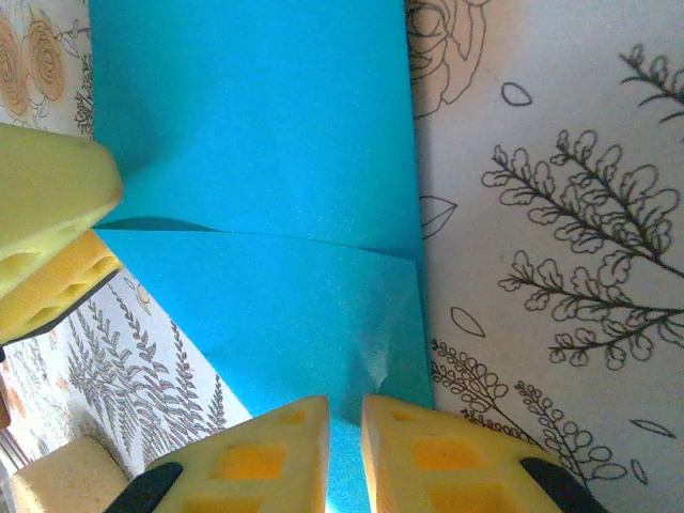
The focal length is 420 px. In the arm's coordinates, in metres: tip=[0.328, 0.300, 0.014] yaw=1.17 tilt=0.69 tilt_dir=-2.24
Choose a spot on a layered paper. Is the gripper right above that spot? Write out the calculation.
Layered paper: pixel (257, 139)
Going straight down, the gripper lands at: (352, 413)
Error right in the picture ≈ -0.020 m
Error up in the picture ≈ 0.060 m
Picture right, in the arm's axes = (cos(yaw), sin(yaw)) = (cos(1.17), sin(1.17)) = (0.390, 0.921)
Picture up, in the arm's axes = (-sin(yaw), cos(yaw)) = (-0.921, 0.390)
Move = error right · picture right + error up · picture up = -0.020 · (0.390, 0.921) + 0.060 · (-0.921, 0.390) = (-0.063, 0.005) m
Goal = tip + move = (0.328, 0.300) + (-0.063, 0.005) = (0.265, 0.305) m
Distance to move = √((-0.063)² + 0.005²) = 0.063 m
Lined up (within 0.02 m)? 0.063 ≥ 0.02, so no
